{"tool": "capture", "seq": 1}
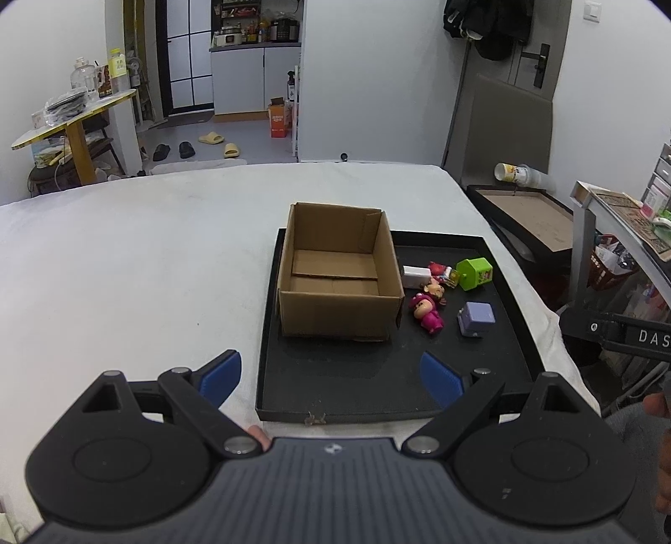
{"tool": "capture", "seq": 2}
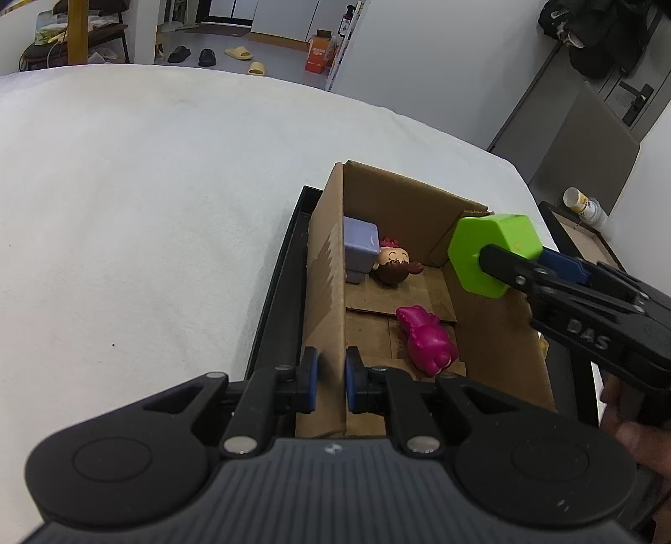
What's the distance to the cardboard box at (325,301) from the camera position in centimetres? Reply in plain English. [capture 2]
It's roughly 17.3 cm from the lens.
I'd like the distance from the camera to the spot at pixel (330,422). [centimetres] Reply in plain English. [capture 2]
Approximately 12.2 cm.
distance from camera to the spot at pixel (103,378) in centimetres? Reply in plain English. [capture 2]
Around 16.6 cm.
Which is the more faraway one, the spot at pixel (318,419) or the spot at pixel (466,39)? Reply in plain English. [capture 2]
The spot at pixel (466,39) is more distant.
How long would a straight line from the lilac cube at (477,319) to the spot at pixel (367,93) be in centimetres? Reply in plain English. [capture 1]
It's about 152.1 cm.
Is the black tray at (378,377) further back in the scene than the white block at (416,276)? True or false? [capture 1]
False
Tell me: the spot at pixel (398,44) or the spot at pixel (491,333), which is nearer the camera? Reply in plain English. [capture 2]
Should be the spot at pixel (491,333).
